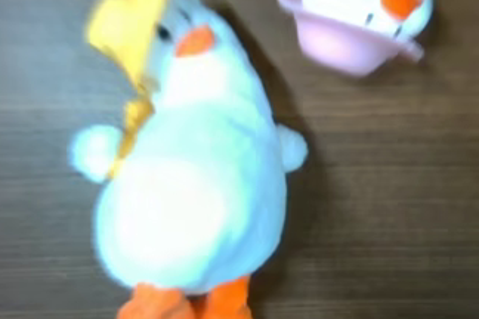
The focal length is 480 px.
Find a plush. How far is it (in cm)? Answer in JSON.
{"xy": [192, 166], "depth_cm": 17.2}
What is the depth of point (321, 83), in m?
0.235
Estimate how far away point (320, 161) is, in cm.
23.7
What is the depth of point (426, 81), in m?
0.232
